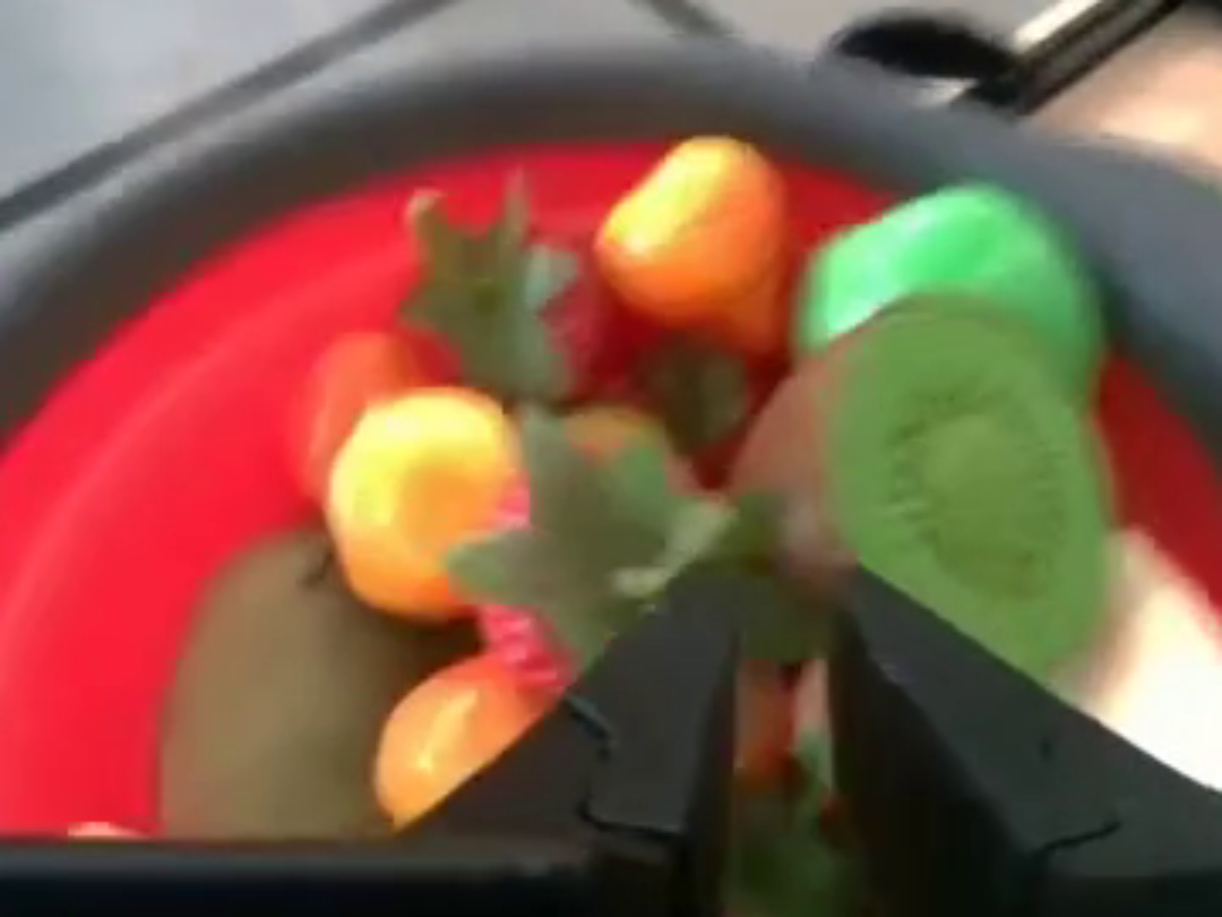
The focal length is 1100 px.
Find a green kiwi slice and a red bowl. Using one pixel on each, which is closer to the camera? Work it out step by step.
Green kiwi slice: at (962, 456), depth: about 12.9 cm
Red bowl: at (134, 483), depth: about 16.7 cm
Comparison: 12.9 < 16.7
Closer to the camera: green kiwi slice
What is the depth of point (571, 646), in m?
0.124
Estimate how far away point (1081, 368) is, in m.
0.164
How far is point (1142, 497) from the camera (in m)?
0.163
